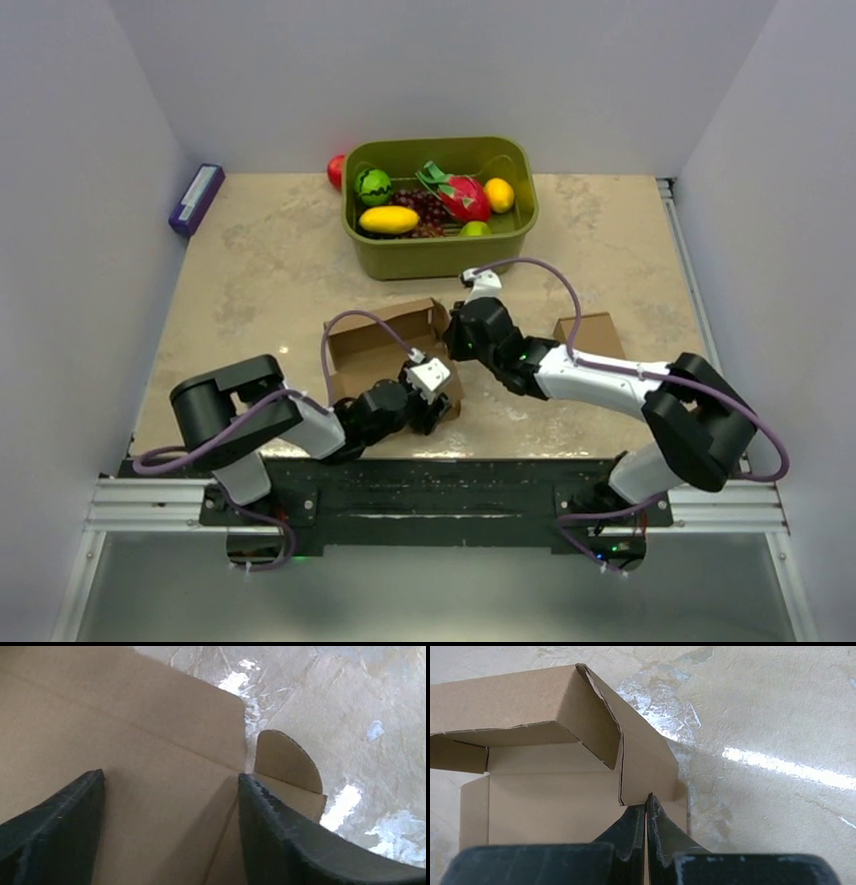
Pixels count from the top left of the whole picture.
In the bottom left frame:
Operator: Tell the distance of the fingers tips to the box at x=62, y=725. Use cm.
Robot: 5.0 cm
